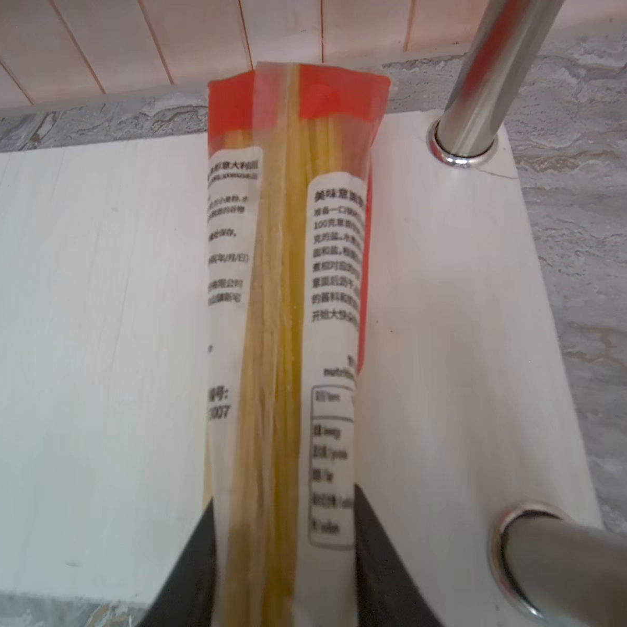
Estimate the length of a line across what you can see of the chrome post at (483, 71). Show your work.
Real span ≈ 2.3 cm
Opposite edges: (463, 61), (518, 89)
Span in the image = sqrt((518 - 463)^2 + (89 - 61)^2) = 62 px
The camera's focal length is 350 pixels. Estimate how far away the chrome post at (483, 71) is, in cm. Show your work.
Depth = focal length * real span / span in the image = 350 * 2.3 / 62 = 13.0 cm
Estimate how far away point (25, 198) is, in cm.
19.1
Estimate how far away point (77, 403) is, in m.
0.149
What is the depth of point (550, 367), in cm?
12.8
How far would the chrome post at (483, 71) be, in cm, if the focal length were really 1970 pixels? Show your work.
Depth = focal length * real span / span in the image = 1970 * 2.3 / 62 = 73.1 cm
